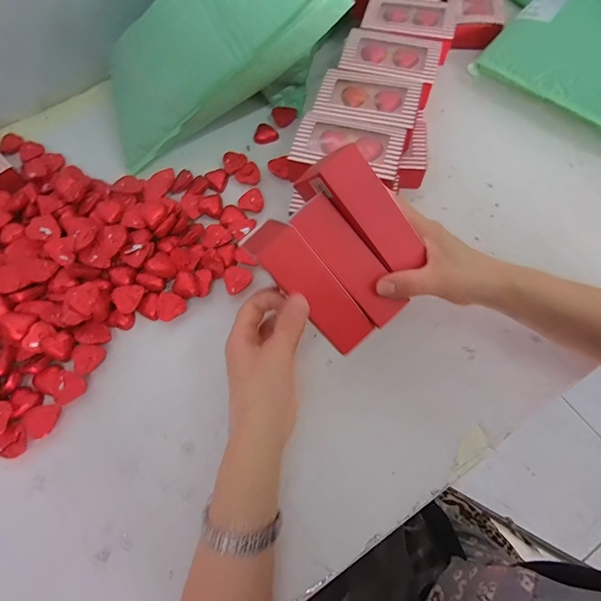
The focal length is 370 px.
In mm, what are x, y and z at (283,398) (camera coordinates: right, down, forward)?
(-13, 77, 290)

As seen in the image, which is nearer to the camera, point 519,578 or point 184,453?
point 519,578

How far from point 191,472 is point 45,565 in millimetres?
144

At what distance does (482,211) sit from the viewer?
0.445 m

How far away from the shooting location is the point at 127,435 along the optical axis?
1.191 ft

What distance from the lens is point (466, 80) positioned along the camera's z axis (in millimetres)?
523

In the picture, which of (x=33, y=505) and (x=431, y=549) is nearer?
(x=33, y=505)

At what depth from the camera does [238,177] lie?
0.469m

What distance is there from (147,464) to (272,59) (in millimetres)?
456

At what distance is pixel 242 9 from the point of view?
397 millimetres

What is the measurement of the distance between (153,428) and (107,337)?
0.112 metres

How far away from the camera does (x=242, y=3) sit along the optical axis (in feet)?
1.293

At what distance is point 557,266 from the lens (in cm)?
41.3

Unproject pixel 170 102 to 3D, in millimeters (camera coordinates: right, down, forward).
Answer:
(-156, -238, 442)

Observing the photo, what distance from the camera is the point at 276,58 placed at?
16.69 inches

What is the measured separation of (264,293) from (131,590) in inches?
11.16

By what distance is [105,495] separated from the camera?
0.346m

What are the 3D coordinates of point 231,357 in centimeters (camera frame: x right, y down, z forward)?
(-5.5, 4.5, 29.2)

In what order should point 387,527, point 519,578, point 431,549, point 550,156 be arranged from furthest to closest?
point 550,156 > point 431,549 > point 387,527 > point 519,578

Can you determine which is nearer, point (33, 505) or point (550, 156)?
point (33, 505)

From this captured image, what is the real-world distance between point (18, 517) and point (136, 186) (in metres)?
0.366

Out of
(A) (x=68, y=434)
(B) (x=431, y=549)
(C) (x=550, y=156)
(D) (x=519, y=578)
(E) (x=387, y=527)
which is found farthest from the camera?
(C) (x=550, y=156)

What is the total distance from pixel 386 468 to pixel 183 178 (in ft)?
1.321
